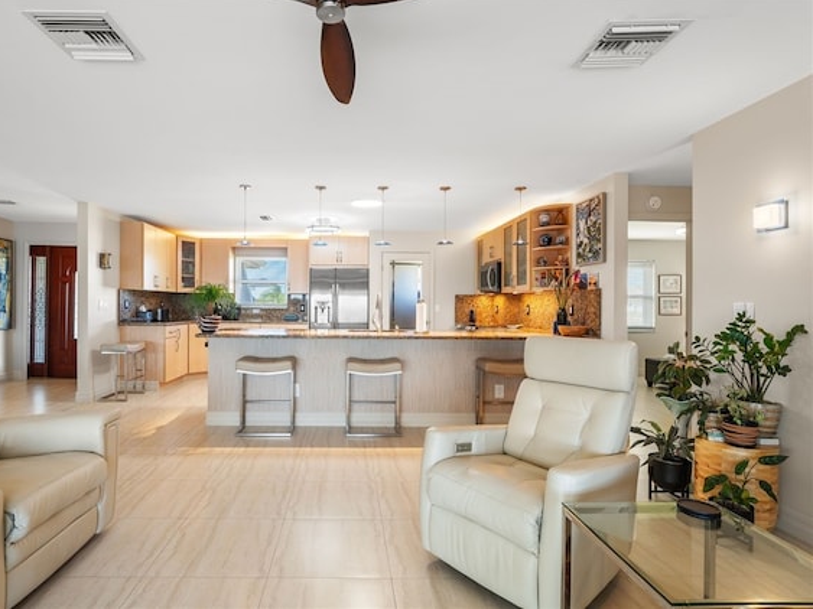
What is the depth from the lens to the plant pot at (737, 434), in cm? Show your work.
Edge pixels: (721, 430), (758, 435)
Physical span across the line of sight ≈ 20.7 cm
Apparent span = sqrt((758 - 721)^2 + (435 - 430)^2) = 37 px
Focal length ≈ 450 px
Depth = focal length * physical span / apparent span = 450 * 20.7 / 37 = 251.8 cm
